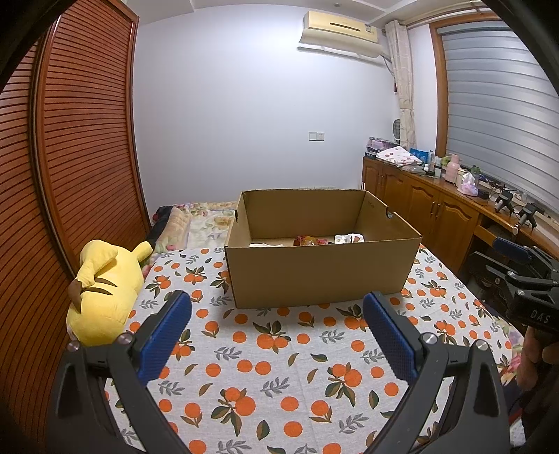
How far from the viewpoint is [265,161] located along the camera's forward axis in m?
2.066

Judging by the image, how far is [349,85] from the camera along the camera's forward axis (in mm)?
1780

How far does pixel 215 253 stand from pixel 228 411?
1.121ft

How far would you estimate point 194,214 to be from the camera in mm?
1250

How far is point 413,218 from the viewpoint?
1.533 meters

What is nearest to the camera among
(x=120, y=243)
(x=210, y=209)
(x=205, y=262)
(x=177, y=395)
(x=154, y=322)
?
(x=154, y=322)

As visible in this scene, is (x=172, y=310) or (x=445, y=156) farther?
(x=445, y=156)

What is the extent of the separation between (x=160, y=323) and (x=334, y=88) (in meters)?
2.363

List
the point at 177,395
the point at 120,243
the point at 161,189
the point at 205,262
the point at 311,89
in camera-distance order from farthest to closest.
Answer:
the point at 161,189, the point at 311,89, the point at 120,243, the point at 205,262, the point at 177,395

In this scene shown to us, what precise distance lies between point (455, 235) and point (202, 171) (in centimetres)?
224.6

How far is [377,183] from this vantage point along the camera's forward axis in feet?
6.589

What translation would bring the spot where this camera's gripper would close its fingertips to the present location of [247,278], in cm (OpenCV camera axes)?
(-4.3, 3.1, 16.4)

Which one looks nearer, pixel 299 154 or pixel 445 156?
pixel 445 156

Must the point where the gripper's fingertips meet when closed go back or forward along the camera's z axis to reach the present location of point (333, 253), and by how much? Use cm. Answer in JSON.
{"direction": "forward", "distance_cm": 15.0}

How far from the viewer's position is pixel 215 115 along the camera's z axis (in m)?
1.755

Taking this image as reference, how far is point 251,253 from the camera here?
0.893ft

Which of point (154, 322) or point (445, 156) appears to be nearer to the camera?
point (154, 322)

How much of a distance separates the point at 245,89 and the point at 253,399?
215.6 cm

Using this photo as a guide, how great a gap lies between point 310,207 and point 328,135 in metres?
1.858

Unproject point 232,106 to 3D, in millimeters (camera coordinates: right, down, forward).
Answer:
(-428, -1183, 1744)

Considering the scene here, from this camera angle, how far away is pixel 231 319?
310 millimetres

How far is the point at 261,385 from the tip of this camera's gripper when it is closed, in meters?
0.174

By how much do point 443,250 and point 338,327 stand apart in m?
1.437

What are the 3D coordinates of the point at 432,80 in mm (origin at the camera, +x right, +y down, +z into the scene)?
(1460, -1438, 1249)

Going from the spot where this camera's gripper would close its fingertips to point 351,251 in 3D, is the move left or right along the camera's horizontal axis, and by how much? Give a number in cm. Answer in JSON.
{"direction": "right", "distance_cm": 10.0}

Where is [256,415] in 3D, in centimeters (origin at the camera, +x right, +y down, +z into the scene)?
(-2.5, 20.7, 17.6)

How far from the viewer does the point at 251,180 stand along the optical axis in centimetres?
213.7
